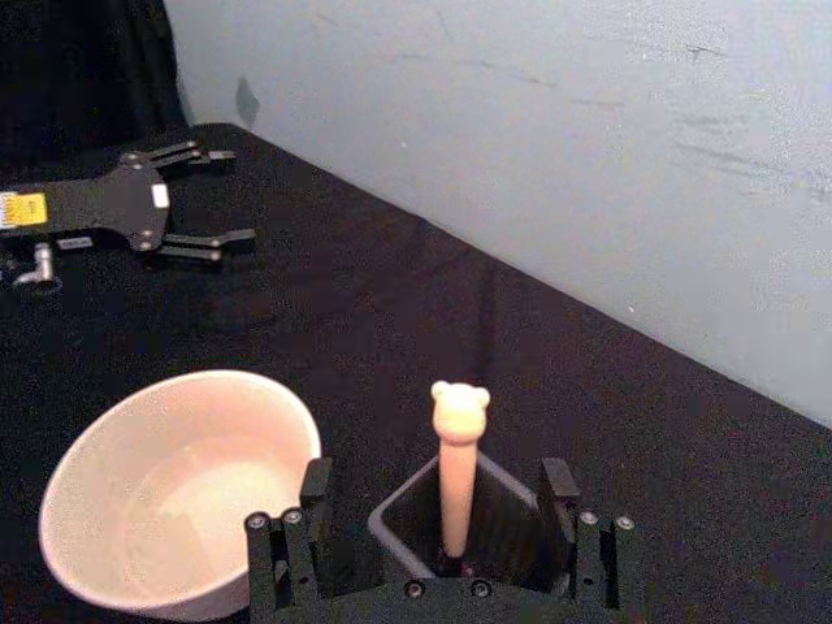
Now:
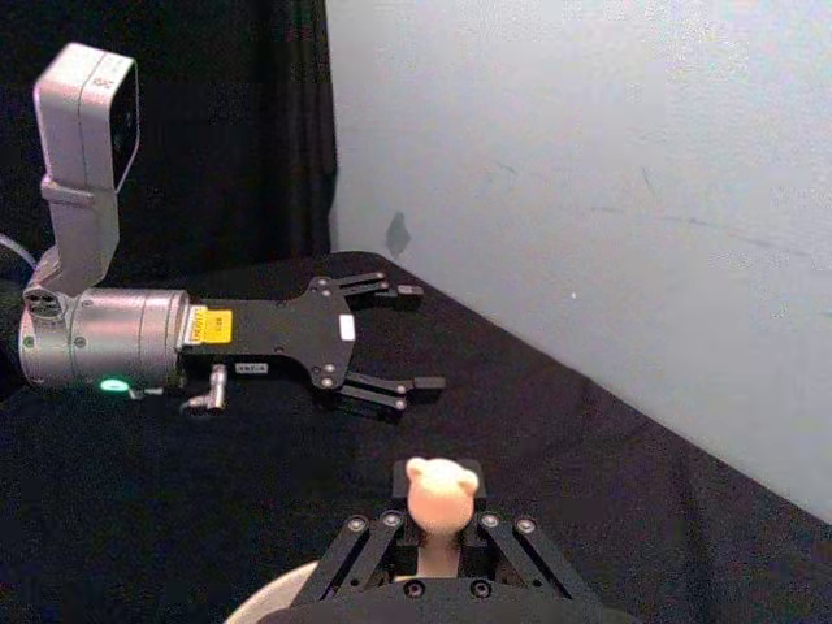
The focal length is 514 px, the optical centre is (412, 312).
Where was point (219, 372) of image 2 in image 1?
[42, 250]
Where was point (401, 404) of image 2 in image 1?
[215, 256]
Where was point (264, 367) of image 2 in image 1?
[87, 240]
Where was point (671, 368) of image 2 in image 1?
[481, 200]
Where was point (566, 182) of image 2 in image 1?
[379, 31]
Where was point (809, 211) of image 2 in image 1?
[559, 45]
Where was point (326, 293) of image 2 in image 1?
[138, 166]
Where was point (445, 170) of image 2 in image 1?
[274, 26]
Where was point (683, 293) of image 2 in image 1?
[481, 131]
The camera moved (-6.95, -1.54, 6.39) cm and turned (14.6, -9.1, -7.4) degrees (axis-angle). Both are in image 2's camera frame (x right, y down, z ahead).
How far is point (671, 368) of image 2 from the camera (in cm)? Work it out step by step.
Same point in image 1: (481, 200)
Lens distortion: small
Without the rotation = (481, 200) rotated by (-14.6, 9.1, 7.4) degrees = (570, 346)
Shift in x = 570 - 671 = -101 px
Pixels from centre = 570 - 412 = 158 px
Depth = (focal length * move right - pixels from centre * move ahead) / shift = (514 * (-6.95) - 158 * 6.39) / (-101) = (-3572.3 - 1009.62) / (-101) = -4581.92 / (-101) = 45.4 cm
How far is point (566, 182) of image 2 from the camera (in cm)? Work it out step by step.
Same point in image 1: (379, 31)
Lens distortion: small
Without the rotation = (379, 31) rotated by (-14.6, 9.1, 7.4) degrees = (486, 185)
Shift in x = 486 - 566 = -80 px
Pixels from centre = 486 - 412 = 74 px
Depth = (focal length * move right - pixels from centre * move ahead) / shift = (514 * (-6.95) - 74 * 6.39) / (-80) = (-3572.3 - 472.86) / (-80) = -4045.16 / (-80) = 50.6 cm
